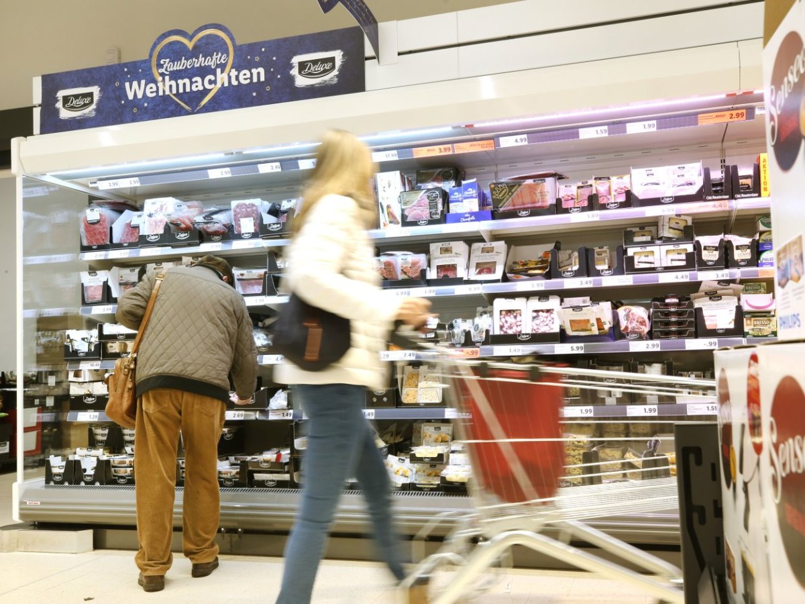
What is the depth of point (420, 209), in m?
3.54
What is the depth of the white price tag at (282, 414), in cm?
367.4
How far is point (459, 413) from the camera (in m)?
1.92
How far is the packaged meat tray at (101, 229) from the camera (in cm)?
408.8
